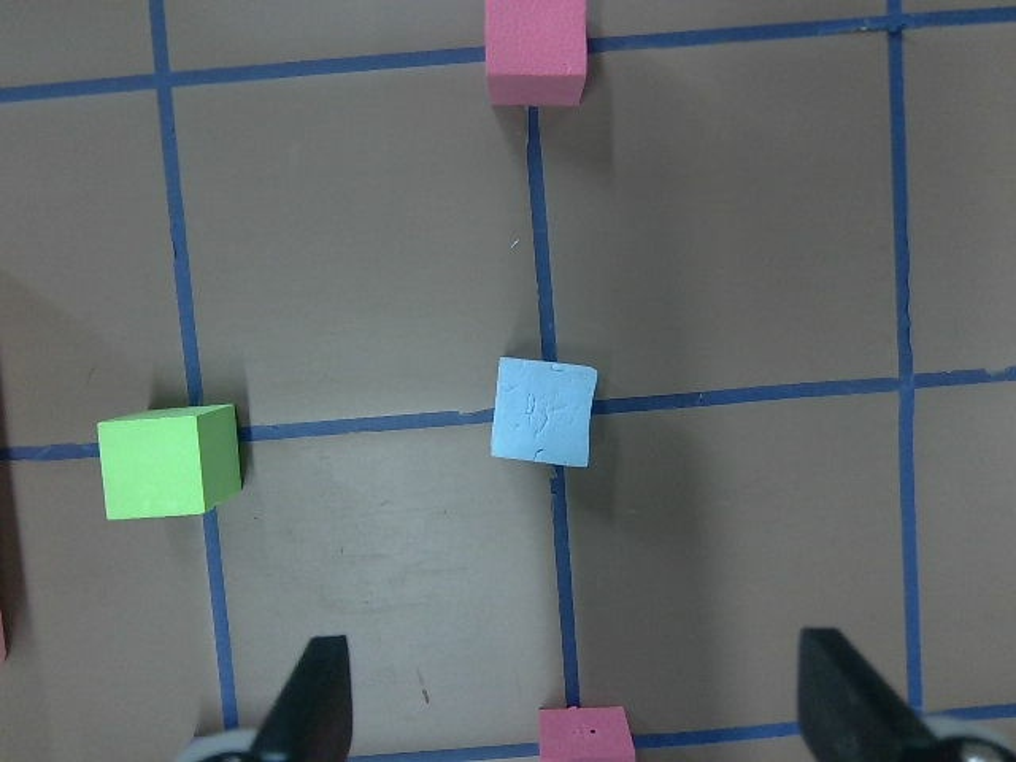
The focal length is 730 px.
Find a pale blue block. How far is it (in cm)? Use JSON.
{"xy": [545, 397], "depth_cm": 45.7}
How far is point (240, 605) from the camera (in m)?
0.529
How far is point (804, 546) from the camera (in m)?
0.509
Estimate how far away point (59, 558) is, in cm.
52.6
